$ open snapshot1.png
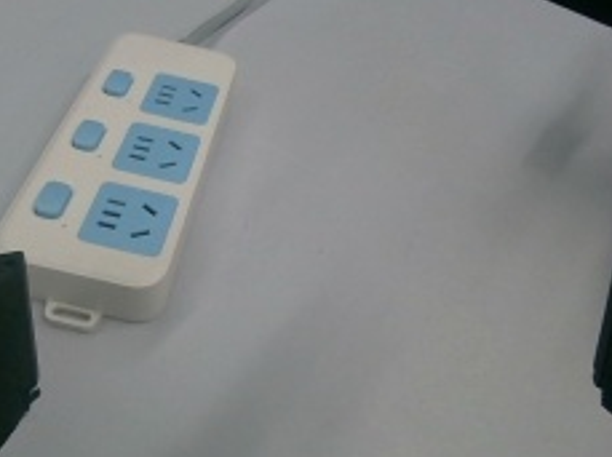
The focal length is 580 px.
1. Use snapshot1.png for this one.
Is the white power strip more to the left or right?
Left
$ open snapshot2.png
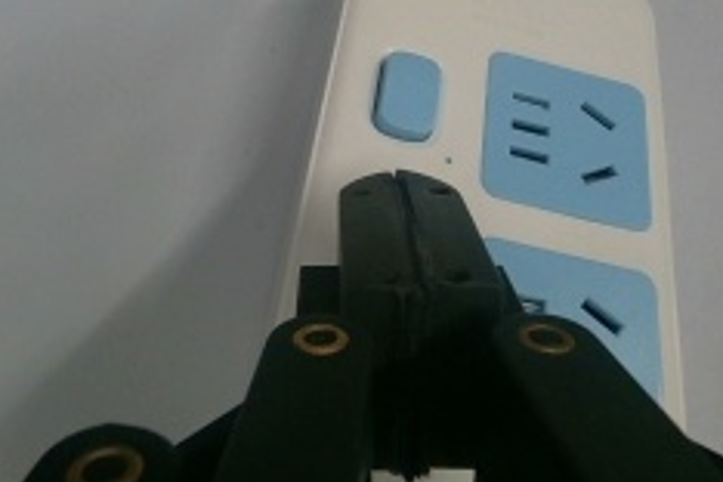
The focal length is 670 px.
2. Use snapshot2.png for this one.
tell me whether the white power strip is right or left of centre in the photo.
Right
